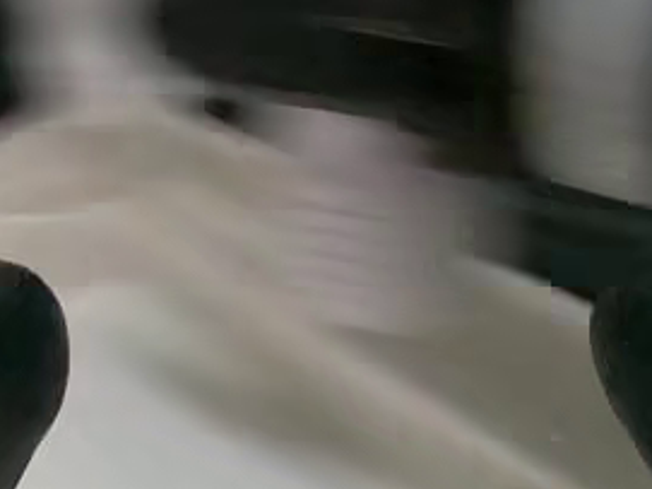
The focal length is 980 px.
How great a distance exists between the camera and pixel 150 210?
0.316 metres

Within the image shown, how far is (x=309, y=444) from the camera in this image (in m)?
0.225

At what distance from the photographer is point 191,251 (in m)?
0.299

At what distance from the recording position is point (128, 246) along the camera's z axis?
0.306 metres

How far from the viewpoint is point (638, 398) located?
9.4 cm

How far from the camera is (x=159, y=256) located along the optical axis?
0.301m
